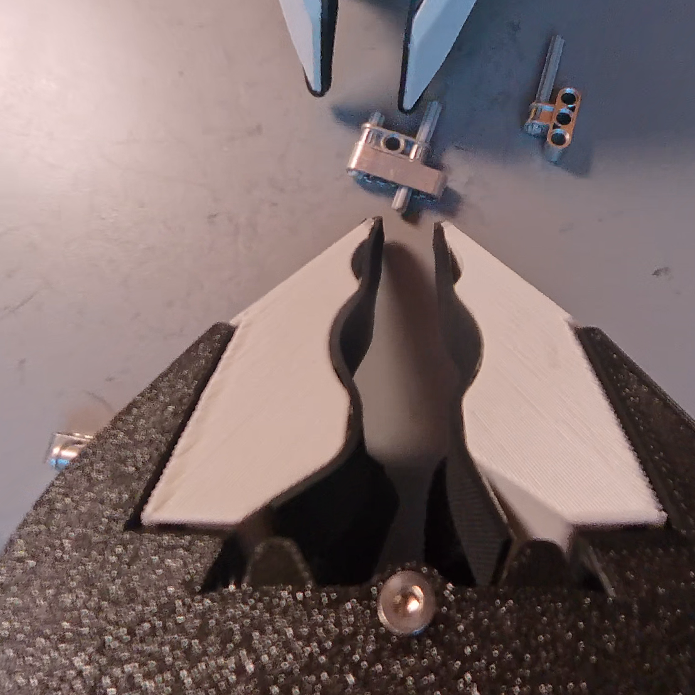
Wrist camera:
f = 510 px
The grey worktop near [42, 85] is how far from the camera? The camera is 168 millimeters from the grey worktop near [42, 85].
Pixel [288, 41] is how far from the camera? The camera is 165 millimeters from pixel [288, 41].
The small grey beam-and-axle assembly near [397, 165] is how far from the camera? The camera is 150 millimeters from the small grey beam-and-axle assembly near [397, 165].
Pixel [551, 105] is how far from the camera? The camera is 150 millimeters from pixel [551, 105].
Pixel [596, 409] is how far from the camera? The camera is 77 millimeters from pixel [596, 409].
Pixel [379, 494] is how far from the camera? The camera is 147 millimeters from pixel [379, 494].
